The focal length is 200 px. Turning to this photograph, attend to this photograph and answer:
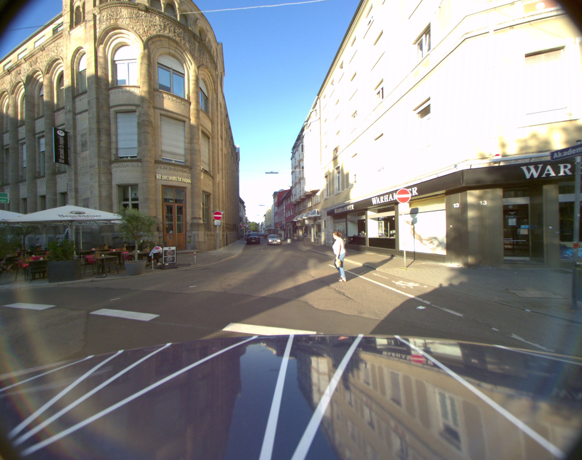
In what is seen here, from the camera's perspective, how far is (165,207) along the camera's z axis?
15.8 m

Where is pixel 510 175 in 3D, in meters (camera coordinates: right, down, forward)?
(7.23, -1.89, 6.75)

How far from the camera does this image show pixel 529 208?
24.6 feet

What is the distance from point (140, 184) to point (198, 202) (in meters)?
4.04

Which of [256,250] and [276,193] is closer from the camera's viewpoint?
[256,250]

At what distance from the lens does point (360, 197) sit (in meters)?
15.2

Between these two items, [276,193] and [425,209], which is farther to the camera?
[276,193]

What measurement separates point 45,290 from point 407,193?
49.5 feet

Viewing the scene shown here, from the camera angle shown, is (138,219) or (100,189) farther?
(100,189)

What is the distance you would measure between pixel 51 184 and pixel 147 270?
16.7 m

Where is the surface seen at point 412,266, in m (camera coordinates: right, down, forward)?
(5.60, 1.60, 9.49)

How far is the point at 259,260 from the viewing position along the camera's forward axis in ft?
42.9

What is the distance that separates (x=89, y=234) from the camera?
51.5 ft

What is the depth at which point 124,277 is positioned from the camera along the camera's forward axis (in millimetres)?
9029

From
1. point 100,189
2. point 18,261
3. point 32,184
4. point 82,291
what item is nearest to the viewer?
point 82,291

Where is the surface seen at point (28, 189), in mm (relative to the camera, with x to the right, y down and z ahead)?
(-24295, -3933, 18848)

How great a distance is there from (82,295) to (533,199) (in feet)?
50.0

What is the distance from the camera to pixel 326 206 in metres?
22.6

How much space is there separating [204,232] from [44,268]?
9928 mm

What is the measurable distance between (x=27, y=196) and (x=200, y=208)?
60.5 ft

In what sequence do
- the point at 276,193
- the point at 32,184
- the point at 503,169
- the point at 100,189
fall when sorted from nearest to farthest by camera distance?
the point at 503,169
the point at 100,189
the point at 32,184
the point at 276,193

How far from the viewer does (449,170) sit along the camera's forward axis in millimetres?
8311

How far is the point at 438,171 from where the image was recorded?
28.7 ft
